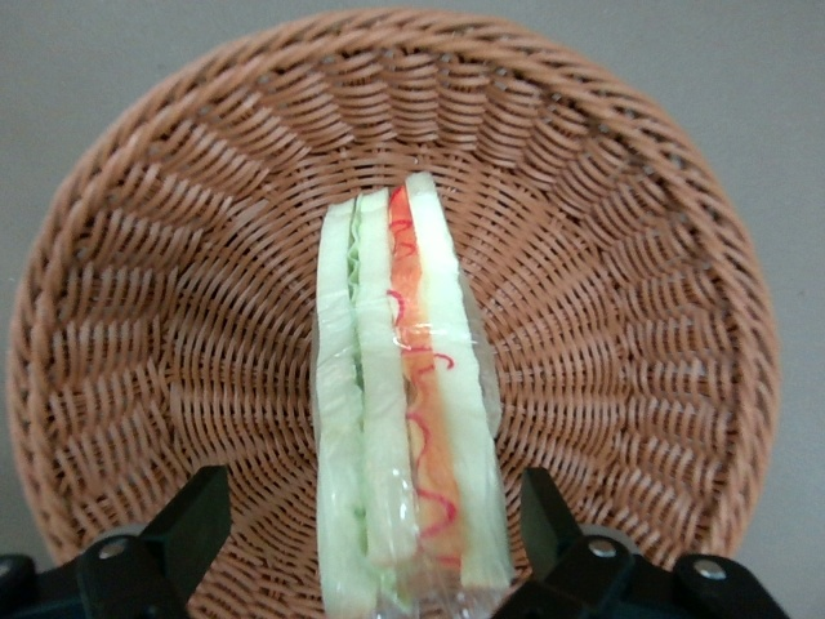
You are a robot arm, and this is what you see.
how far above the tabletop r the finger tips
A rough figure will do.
approx. 84mm
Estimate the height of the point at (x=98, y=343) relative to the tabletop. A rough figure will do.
approx. 35mm
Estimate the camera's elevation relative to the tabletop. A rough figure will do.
approx. 240mm
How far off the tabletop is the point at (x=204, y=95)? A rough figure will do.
approx. 56mm
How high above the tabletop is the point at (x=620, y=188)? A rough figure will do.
approx. 42mm
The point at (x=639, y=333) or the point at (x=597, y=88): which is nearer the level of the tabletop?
the point at (x=639, y=333)
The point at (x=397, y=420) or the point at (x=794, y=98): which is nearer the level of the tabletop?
the point at (x=794, y=98)
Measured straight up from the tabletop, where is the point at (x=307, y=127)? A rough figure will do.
approx. 28mm
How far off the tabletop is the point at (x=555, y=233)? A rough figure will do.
approx. 18mm
